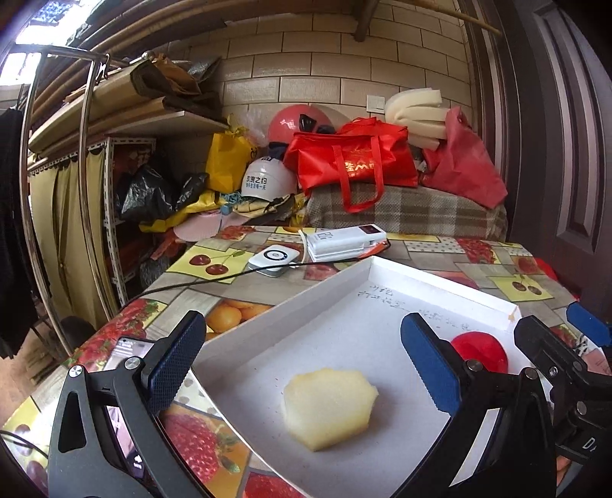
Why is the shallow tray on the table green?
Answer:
It's white, not green.
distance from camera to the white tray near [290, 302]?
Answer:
23.5 cm
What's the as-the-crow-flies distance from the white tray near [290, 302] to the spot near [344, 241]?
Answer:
22.1 cm
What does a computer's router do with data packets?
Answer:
Forwards them between networks.
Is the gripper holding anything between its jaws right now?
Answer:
No, the jaws are open and empty.
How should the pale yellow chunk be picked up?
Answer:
Grip it gently by its sides, since it looks like it could be soft or slippery.
